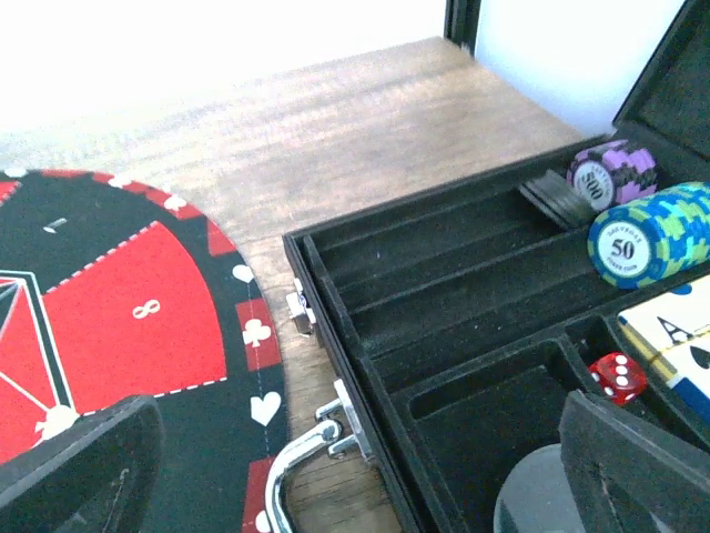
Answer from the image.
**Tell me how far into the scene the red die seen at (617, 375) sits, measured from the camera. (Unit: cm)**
17.5 centimeters

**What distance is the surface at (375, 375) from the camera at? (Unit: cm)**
15.6 centimeters

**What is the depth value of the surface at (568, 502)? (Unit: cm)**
15.3 centimeters

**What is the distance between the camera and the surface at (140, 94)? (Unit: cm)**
43.6 centimeters

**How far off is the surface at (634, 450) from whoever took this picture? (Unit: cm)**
7.0 centimeters

